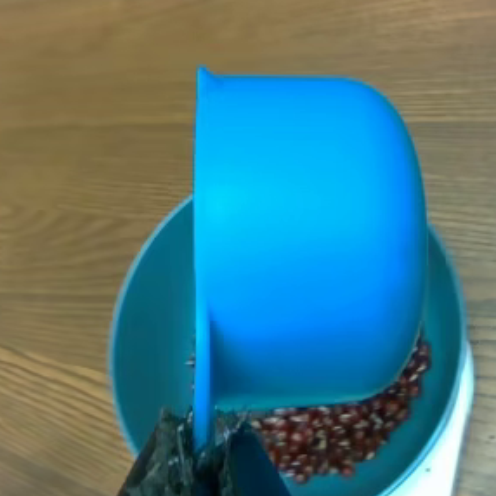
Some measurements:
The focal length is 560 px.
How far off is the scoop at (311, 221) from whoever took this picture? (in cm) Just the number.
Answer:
10.5
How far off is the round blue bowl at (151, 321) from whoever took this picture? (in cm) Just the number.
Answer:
30.4
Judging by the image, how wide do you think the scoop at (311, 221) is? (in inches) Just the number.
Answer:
1.8
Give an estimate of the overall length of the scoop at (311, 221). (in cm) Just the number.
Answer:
7.1
